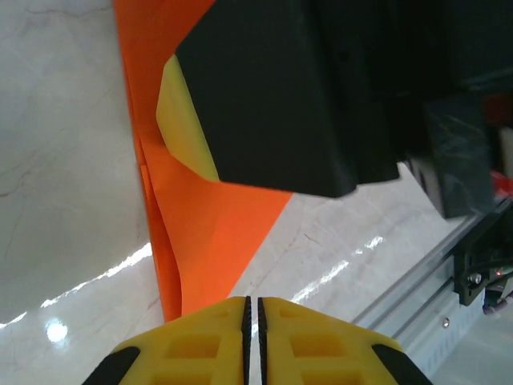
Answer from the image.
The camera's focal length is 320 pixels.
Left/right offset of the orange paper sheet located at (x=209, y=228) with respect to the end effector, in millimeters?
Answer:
19 mm to the left
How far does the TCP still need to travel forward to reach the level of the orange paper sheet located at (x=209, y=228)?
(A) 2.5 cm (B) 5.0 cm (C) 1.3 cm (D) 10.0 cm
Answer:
(B) 5.0 cm
